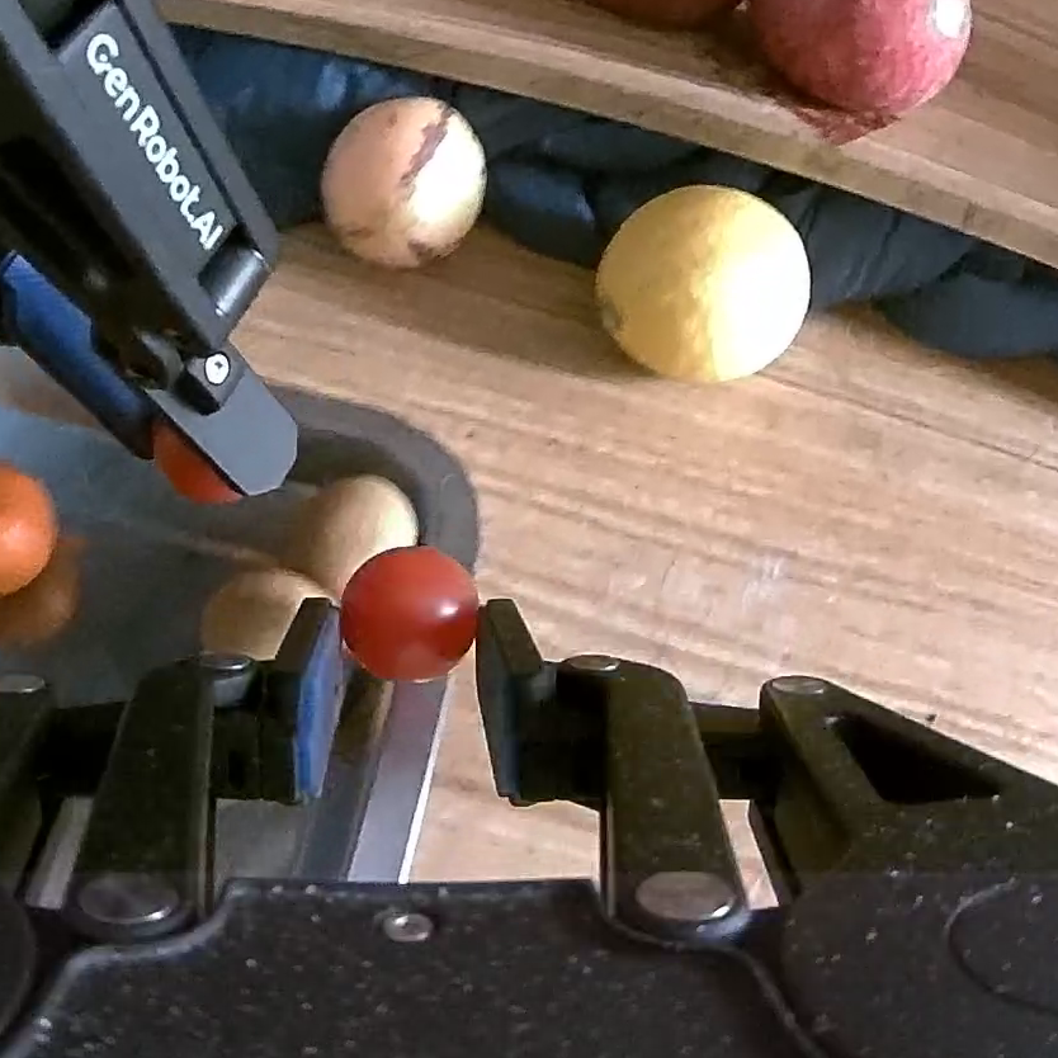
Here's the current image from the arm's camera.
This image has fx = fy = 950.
**Question:** If motion from the yellow citrus's position to the pale round fruit at [405, 183]'s position continued one more equal step, would it end up to the left or right of the pale round fruit at [405, 183]?
**Answer:** Left.

**Question:** Measuring sideways from the yellow citrus, which edge of the frame, left or right, could a ruler reach in the shortest distance?
**Answer:** Right.

**Question:** If the image were flipped top to bottom before planning, on which side, right or left, would the dark blue cloth at [1033, 297] appear?
**Answer:** Right.

